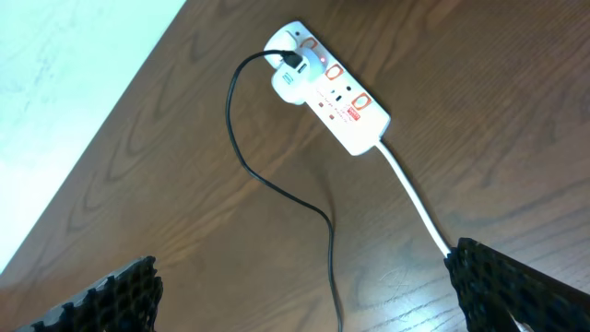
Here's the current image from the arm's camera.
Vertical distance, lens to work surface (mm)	390
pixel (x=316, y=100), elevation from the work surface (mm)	24
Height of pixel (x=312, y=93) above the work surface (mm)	25
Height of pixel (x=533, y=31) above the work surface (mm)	0
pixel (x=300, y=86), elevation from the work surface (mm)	57
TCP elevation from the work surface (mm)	307
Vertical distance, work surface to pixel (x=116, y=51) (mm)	50
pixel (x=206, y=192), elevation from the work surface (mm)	0
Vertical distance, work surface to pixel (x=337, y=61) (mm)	18
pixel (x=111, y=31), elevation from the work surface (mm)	76
